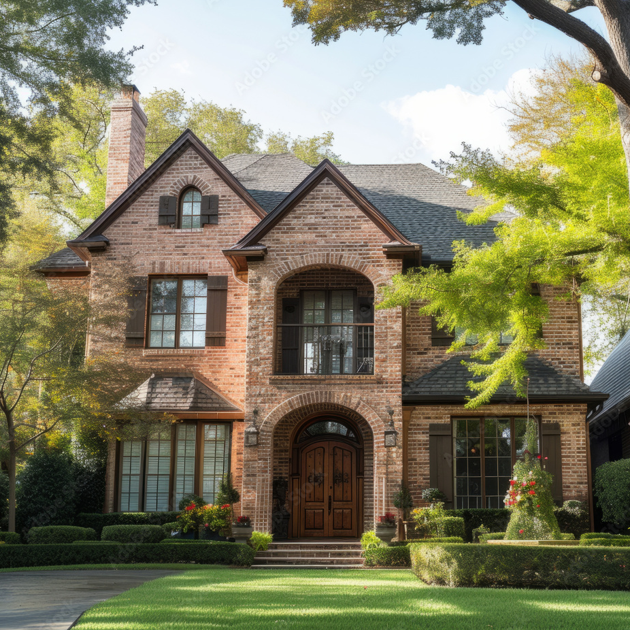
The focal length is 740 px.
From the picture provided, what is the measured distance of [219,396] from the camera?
17.3 metres

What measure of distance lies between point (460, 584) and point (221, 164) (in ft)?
40.2

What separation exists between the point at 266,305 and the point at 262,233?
1.73 m

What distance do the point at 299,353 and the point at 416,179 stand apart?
7.48 metres

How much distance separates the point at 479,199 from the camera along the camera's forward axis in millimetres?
20625

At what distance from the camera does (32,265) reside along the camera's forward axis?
15485 millimetres

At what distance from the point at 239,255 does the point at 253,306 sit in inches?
48.1

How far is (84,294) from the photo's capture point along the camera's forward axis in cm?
1635

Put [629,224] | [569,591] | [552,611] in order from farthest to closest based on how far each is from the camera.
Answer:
1. [629,224]
2. [569,591]
3. [552,611]

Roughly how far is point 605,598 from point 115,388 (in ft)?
34.8

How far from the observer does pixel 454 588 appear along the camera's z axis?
374 inches

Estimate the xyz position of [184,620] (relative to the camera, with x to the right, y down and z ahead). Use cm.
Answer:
(-115, 268, 653)

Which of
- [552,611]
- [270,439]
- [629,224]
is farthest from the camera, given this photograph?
[270,439]

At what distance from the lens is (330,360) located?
17641 millimetres

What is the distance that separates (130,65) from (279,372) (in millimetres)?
7969

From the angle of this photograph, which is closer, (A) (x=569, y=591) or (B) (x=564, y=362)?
(A) (x=569, y=591)

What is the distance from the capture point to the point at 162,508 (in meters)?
16.9

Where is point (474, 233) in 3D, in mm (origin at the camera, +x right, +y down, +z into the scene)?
(4084, -2082, 18920)

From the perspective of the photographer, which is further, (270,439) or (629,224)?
(270,439)

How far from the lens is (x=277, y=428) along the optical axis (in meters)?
17.8

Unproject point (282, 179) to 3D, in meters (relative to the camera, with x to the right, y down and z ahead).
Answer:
(-0.92, -3.85, 21.01)

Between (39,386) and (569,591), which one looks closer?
(569,591)

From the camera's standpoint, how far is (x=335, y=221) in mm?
17162
